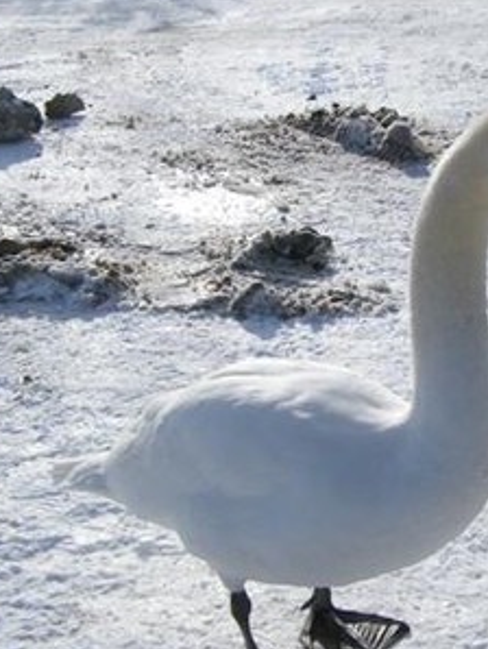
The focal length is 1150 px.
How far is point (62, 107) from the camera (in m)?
7.250
